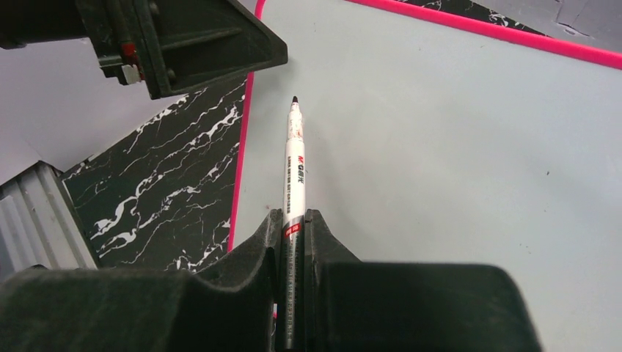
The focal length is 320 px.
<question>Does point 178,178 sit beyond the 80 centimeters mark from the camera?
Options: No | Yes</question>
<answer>No</answer>
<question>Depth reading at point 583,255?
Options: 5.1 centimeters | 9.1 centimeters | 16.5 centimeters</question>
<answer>16.5 centimeters</answer>
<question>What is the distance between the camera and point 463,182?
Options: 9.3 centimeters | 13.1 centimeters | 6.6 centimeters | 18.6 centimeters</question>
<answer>18.6 centimeters</answer>
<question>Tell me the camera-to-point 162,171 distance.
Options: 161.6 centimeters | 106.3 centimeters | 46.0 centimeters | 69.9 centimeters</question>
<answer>46.0 centimeters</answer>
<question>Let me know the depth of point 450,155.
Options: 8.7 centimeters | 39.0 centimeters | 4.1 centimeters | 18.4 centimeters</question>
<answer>18.4 centimeters</answer>
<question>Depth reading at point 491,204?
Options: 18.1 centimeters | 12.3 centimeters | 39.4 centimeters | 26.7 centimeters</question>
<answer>18.1 centimeters</answer>
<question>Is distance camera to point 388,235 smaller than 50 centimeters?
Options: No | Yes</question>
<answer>Yes</answer>
